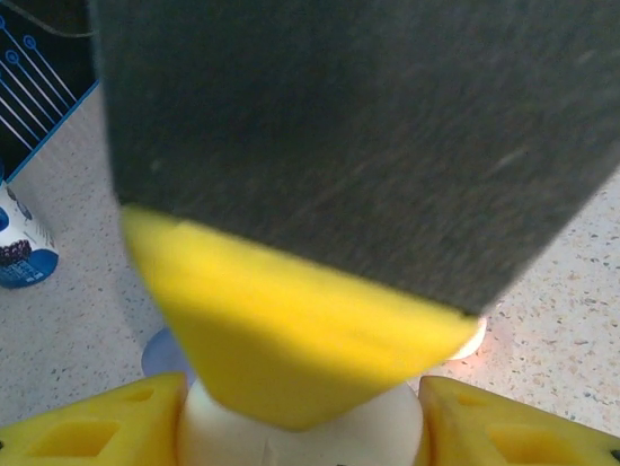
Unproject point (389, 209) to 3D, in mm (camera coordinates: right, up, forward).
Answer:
(7, 2, 38)

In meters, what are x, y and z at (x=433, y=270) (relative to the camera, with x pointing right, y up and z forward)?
(0.011, -0.003, 0.039)

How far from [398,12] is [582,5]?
0.044 feet

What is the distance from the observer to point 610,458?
5.8 centimetres

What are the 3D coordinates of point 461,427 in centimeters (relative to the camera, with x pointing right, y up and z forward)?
(2.3, -2.9, 6.5)

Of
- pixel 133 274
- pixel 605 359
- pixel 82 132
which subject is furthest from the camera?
pixel 82 132

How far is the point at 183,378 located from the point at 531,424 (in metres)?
0.061

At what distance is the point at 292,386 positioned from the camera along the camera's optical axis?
0.175 feet

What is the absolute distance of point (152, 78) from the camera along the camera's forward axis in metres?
0.037

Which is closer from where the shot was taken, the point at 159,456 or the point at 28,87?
the point at 159,456

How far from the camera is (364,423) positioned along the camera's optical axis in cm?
7.0

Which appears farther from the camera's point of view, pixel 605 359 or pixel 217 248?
pixel 605 359

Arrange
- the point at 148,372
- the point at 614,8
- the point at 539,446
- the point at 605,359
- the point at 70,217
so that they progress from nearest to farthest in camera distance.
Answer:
the point at 614,8 < the point at 539,446 < the point at 605,359 < the point at 148,372 < the point at 70,217

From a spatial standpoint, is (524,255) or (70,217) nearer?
(524,255)

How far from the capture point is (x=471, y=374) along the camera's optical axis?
0.774 feet

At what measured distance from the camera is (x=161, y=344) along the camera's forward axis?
0.893 feet

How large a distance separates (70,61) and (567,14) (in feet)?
2.497

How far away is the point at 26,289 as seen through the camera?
0.388 meters

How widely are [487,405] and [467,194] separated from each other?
0.050 m

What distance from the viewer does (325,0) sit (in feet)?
0.114

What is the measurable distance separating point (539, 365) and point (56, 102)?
68.4 centimetres

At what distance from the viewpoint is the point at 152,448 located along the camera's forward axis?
66 mm

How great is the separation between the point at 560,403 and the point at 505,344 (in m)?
0.038
